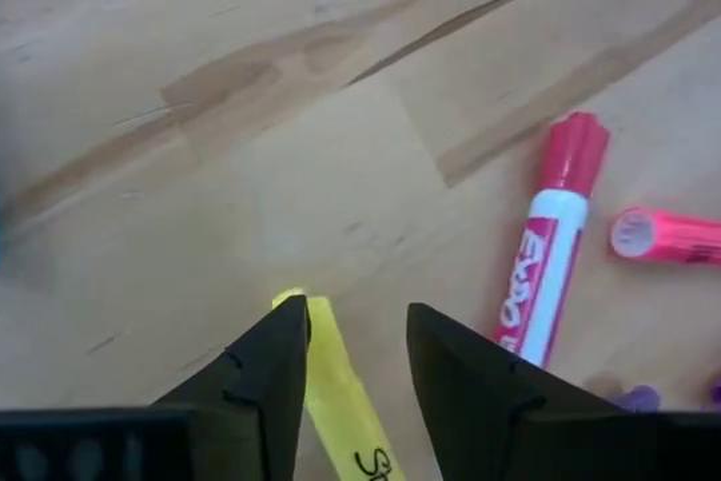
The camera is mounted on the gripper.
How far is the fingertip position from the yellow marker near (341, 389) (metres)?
0.02 m

